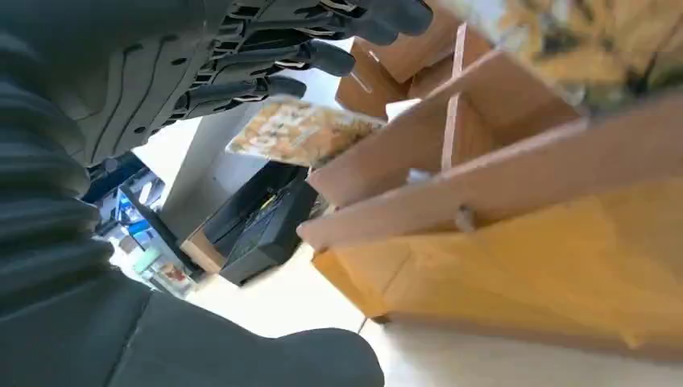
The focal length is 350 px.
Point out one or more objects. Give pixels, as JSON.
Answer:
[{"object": "box wall", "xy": [515, 266]}]

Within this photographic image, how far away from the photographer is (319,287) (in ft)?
0.961

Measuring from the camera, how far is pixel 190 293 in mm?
864

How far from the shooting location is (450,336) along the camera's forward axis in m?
0.140
